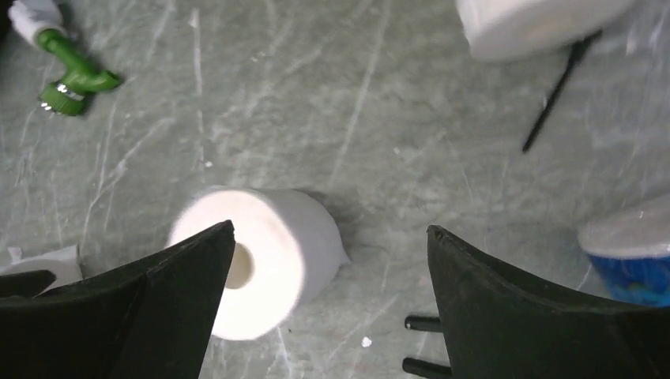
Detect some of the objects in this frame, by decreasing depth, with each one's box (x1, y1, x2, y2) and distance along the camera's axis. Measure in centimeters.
1. black stick: [522, 31, 602, 153], 27.3 cm
2. white toilet paper roll: [168, 189, 349, 340], 23.6 cm
3. blue container: [579, 195, 670, 306], 19.7 cm

